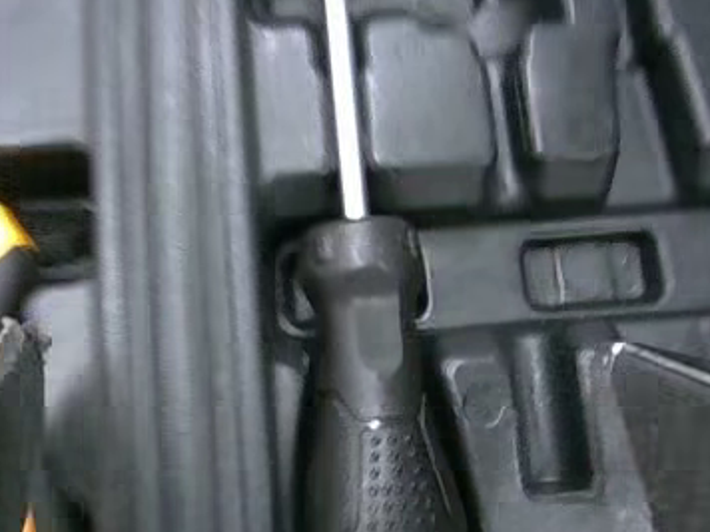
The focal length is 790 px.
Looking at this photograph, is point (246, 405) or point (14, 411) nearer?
point (14, 411)

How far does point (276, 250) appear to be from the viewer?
0.455 ft

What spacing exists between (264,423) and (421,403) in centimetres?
2.7

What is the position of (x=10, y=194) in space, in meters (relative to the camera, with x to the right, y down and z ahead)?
(-0.063, -0.013, 0.138)

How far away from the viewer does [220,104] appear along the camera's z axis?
13.1cm

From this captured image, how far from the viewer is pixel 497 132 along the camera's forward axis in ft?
0.481

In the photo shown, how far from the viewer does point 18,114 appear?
0.132 meters

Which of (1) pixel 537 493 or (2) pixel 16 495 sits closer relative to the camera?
(2) pixel 16 495

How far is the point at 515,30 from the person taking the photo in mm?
154

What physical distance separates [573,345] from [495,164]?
0.114ft

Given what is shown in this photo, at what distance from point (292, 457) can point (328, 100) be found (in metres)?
0.061

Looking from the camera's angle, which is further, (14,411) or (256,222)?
(256,222)

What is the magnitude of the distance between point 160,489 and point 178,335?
0.024 meters

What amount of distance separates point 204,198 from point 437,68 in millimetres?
49

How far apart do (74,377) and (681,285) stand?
0.107 m

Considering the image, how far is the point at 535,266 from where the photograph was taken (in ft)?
0.482

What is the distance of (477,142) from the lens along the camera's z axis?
14.2 cm

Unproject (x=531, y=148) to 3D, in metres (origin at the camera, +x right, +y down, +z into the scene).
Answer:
(0.031, -0.021, 0.143)

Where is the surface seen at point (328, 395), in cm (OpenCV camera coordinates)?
(-0.5, 2.1, 12.8)

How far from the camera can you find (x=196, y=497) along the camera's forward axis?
11.5cm

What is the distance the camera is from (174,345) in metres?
0.121
